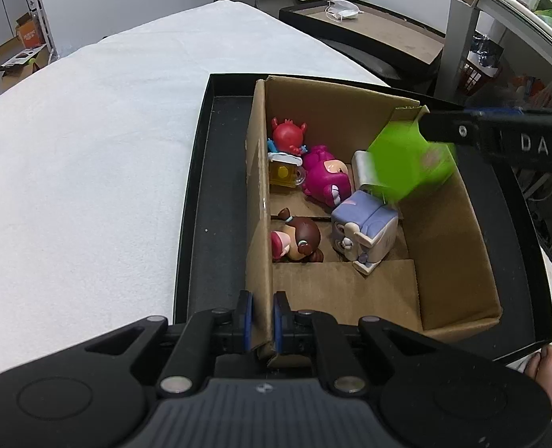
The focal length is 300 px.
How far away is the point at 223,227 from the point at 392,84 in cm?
44.5

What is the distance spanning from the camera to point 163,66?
1.255ft

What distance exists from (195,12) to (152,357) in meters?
0.66

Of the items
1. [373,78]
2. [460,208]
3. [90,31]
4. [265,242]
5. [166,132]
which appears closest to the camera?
[265,242]

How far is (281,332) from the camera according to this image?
9.8cm

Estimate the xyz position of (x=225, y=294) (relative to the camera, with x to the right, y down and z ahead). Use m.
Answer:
(-0.040, 0.056, 0.227)

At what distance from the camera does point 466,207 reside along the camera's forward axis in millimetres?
181

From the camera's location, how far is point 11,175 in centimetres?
25.9

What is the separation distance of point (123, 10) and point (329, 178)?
1483 millimetres

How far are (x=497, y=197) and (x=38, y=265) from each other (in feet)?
1.79

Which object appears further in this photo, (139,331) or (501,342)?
(501,342)

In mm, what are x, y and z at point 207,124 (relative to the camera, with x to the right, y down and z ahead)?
(-75, -111, 310)

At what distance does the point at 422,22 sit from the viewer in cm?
66.1

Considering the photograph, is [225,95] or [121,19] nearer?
[225,95]

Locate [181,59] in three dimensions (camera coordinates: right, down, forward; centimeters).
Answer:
(-14.4, -25.7, 39.4)

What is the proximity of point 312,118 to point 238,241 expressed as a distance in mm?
126

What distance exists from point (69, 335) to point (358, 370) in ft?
0.77

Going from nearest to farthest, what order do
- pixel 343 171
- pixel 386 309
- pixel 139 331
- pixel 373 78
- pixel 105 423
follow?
pixel 105 423
pixel 139 331
pixel 386 309
pixel 343 171
pixel 373 78

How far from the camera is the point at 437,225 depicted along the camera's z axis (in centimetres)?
21.4

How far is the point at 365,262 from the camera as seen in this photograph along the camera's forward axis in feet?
0.73

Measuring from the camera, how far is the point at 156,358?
0.08 m

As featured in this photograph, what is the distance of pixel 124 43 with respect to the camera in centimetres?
42.0
